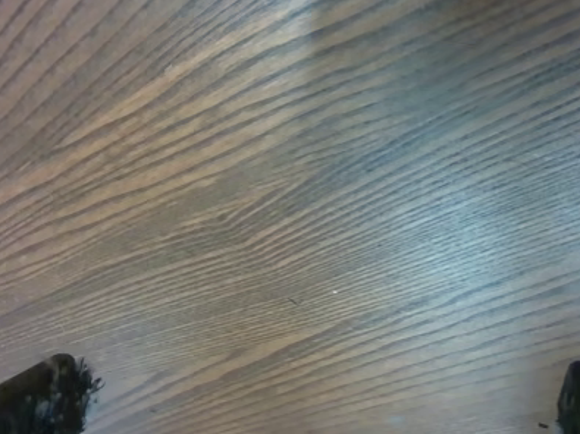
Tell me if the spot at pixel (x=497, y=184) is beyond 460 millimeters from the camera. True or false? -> false
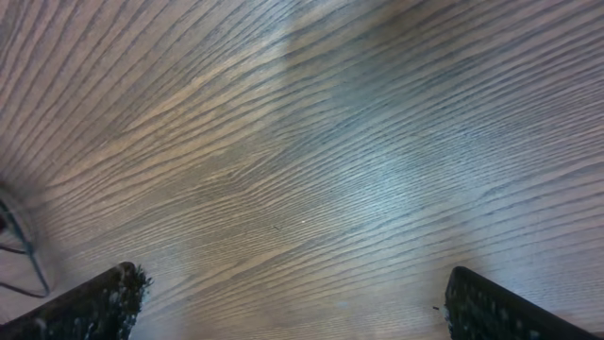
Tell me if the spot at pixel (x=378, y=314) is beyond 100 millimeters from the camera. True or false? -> true
